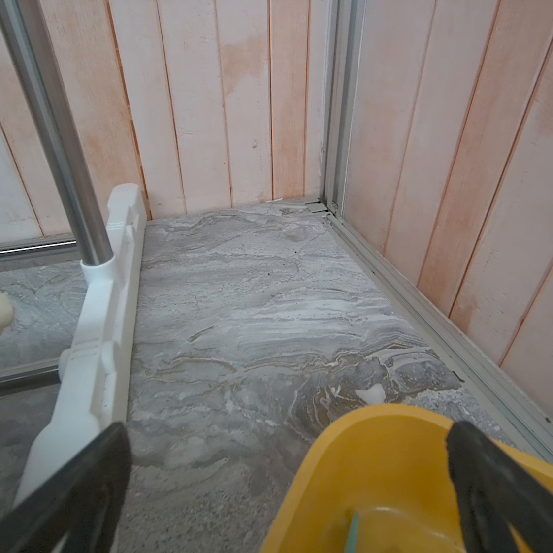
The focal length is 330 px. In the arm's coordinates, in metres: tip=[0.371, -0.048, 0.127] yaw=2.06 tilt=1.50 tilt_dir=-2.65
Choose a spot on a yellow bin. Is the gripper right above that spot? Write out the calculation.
Yellow bin: pixel (392, 454)
Where the gripper would land: (296, 529)
Error right in the image ≈ 0.048 m
Error up in the image ≈ 0.039 m
Image right, in the arm's axes = (cos(yaw), sin(yaw)) = (cos(2.06), sin(2.06)) = (-0.470, 0.883)
Image up, in the arm's axes = (-sin(yaw), cos(yaw)) = (-0.883, -0.470)
Move = error right × image right + error up × image up = 0.048 × (-0.470, 0.883) + 0.039 × (-0.883, -0.470) = (-0.057, 0.024) m
Target = tip + move = (0.371, -0.048) + (-0.057, 0.024) = (0.314, -0.024) m
Distance to move = √((-0.057)² + 0.024²) = 0.062 m
Lined up (within 0.02 m)? 0.062 ≥ 0.02, so no
